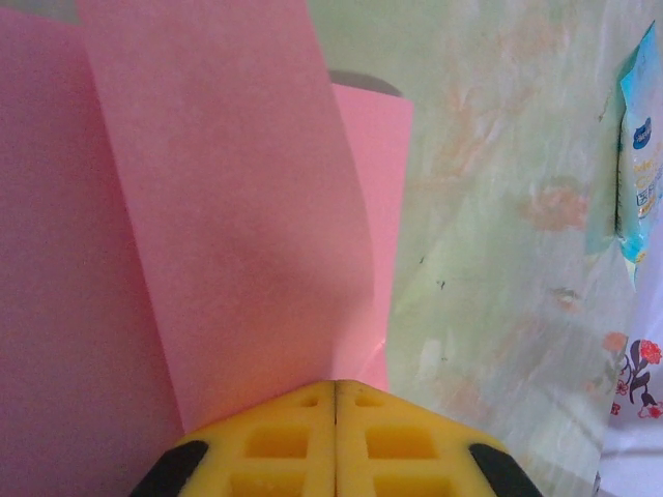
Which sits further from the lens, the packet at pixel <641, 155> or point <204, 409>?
the packet at pixel <641, 155>
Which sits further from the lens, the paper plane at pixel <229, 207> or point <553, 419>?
point <553, 419>
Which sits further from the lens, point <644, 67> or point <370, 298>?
point <644, 67>
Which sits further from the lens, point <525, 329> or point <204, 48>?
point <525, 329>
